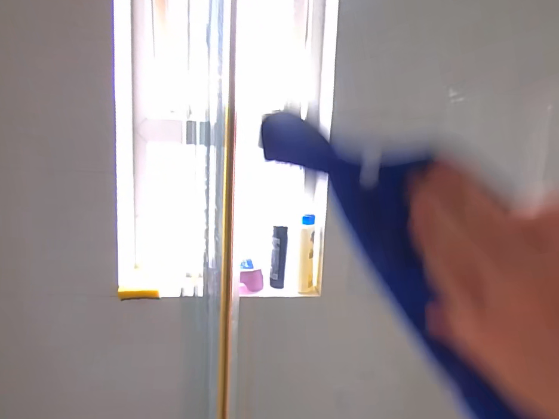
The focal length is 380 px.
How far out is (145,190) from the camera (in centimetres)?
106.0

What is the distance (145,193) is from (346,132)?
22.71 inches

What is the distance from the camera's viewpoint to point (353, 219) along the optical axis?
0.842ft

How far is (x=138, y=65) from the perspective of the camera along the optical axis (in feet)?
3.350

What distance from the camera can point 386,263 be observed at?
0.824 feet

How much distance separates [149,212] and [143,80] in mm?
364

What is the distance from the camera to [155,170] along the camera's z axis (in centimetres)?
108.0

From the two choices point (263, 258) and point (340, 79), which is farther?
point (263, 258)

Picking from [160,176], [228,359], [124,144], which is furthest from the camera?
[160,176]

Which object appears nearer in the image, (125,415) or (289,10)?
(289,10)

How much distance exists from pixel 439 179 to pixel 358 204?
0.172 feet

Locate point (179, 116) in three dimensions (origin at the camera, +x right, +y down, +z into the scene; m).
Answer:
(-0.292, -0.273, 1.102)

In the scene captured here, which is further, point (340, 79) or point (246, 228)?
point (246, 228)

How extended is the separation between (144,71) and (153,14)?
0.499 feet

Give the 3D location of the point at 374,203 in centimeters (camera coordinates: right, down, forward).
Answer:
(6.2, -0.4, 24.9)

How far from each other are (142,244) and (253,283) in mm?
344

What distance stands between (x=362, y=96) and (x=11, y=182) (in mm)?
997

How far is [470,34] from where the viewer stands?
2.292ft

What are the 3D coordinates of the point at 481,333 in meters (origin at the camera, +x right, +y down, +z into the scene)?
(0.099, 0.061, 0.188)

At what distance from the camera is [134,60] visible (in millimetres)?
1018

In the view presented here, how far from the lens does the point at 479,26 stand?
2.254 ft

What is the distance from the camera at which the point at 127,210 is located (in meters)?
1.015

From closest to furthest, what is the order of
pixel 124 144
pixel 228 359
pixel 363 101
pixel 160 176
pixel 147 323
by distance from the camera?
1. pixel 228 359
2. pixel 363 101
3. pixel 124 144
4. pixel 160 176
5. pixel 147 323
